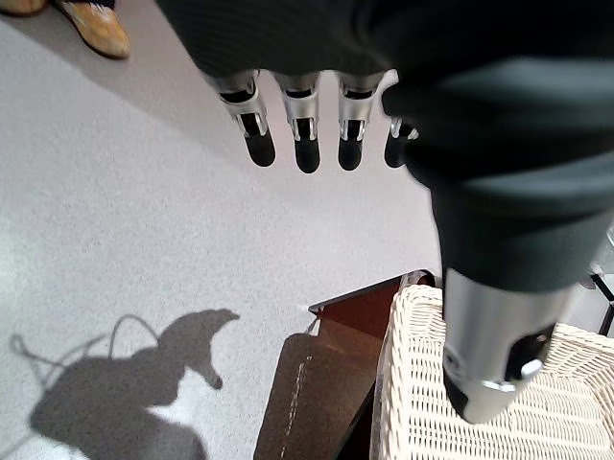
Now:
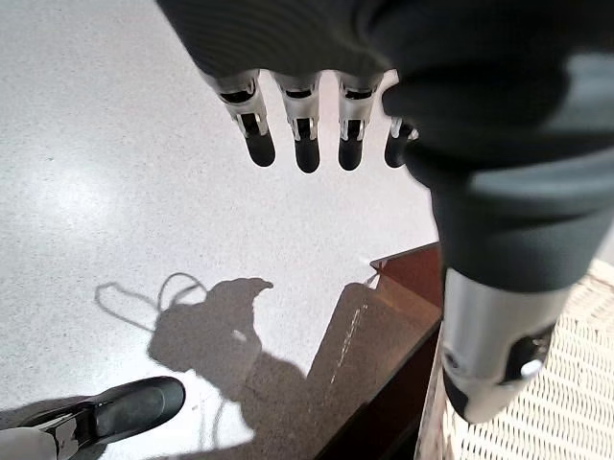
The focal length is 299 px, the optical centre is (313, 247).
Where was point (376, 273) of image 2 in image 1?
[316, 318]
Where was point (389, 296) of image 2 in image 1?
[334, 340]
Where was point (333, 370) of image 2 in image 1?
[281, 441]
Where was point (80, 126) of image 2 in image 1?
out of view
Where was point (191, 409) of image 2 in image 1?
out of view
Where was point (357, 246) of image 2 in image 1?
[293, 293]
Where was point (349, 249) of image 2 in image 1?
[285, 298]
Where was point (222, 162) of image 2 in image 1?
[126, 227]
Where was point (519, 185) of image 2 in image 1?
on the gripper
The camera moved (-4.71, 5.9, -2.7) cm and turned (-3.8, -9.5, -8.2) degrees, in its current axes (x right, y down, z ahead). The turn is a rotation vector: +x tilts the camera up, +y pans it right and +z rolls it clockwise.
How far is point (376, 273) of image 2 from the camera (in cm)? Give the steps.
Match in image 1: (316, 318)
Lens distortion: small
With the camera's turn undone = (316, 318) rotated by (3.8, 9.5, 8.2) degrees = (357, 301)
Disparity in y = 301 - 273 = 28 px
Pixels from centre = 301 - 247 = 54 px
Depth = (focal length × move down - pixels from centre × move ahead) / disparity = (299 × 5.9 - 54 × (-2.7)) / 28 = (1764.1 - (-145.8)) / 28 = 1909.9 / 28 = 68.2 cm
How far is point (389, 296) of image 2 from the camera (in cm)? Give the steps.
Match in image 1: (334, 340)
Lens distortion: small
With the camera's turn undone = (334, 340) rotated by (3.8, 9.5, 8.2) degrees = (372, 326)
Disparity in y = 326 - 296 = 30 px
Pixels from centre = 326 - 247 = 79 px
Depth = (focal length × move down - pixels from centre × move ahead) / disparity = (299 × 5.9 - 79 × (-2.7)) / 30 = (1764.1 - (-213.3)) / 30 = 1977.4 / 30 = 65.9 cm
